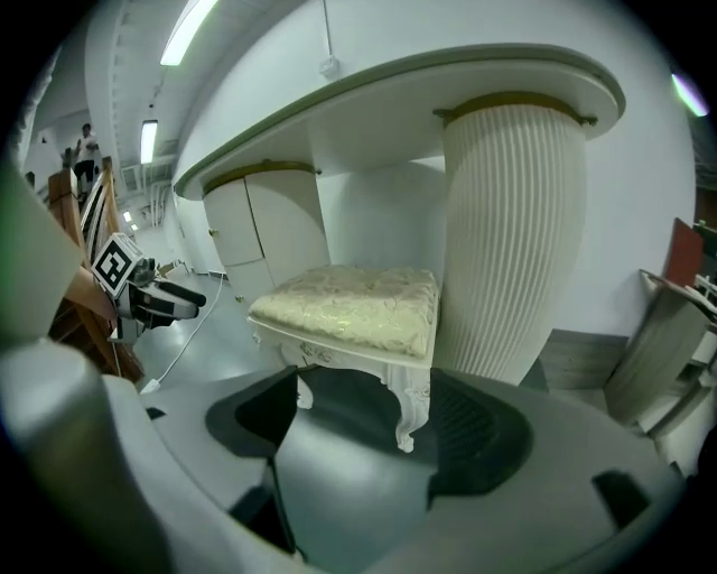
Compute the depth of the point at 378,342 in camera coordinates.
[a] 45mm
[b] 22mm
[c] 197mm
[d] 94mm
[c] 197mm
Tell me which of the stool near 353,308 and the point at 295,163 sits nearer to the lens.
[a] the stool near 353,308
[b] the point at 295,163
[a] the stool near 353,308
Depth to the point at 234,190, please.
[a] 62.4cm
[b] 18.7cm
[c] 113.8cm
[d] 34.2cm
[d] 34.2cm
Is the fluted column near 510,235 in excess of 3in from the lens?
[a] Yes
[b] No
[a] Yes
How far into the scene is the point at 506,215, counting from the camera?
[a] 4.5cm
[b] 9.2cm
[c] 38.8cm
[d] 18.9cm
[d] 18.9cm
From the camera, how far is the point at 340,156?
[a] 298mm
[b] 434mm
[b] 434mm
